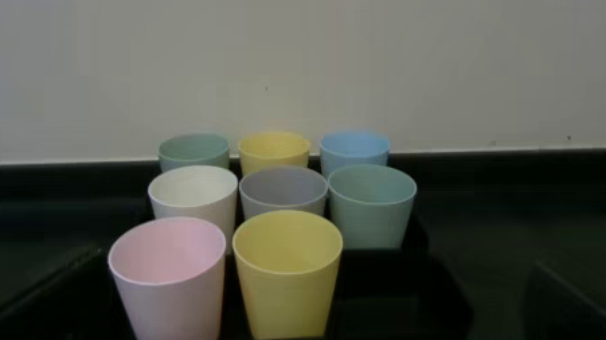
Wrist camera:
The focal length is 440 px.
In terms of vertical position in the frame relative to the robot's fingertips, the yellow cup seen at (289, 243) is further up.
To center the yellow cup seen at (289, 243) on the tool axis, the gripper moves 16mm to the left and 145mm down.
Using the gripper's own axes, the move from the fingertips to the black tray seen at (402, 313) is 77mm to the right, 207mm down and 191mm forward.
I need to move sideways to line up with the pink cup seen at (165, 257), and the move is 107mm to the left.
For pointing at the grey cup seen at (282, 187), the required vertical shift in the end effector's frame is down.
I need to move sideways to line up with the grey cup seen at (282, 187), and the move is 28mm to the left.
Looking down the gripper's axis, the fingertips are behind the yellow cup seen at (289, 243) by 198mm.
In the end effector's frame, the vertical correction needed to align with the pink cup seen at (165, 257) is 145mm down.
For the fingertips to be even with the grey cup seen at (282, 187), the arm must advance 280mm.
